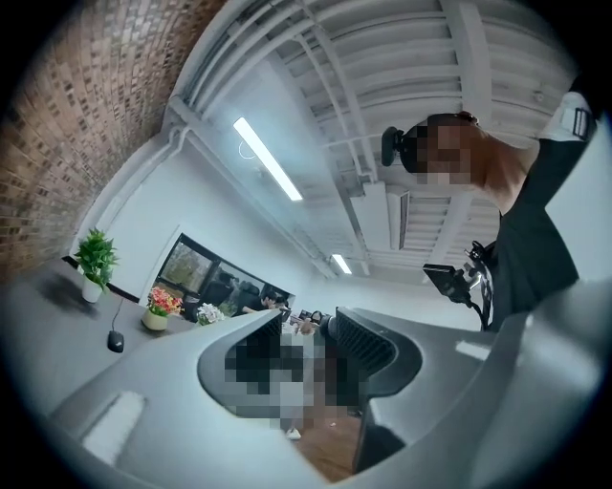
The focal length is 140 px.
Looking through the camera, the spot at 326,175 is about 179.7 cm away.
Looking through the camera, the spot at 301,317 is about 389.2 cm away.
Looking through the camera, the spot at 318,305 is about 448.1 cm away.
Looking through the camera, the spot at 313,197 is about 252.8 cm away.
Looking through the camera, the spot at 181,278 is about 206.7 cm away.
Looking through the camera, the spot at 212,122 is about 174.9 cm away.
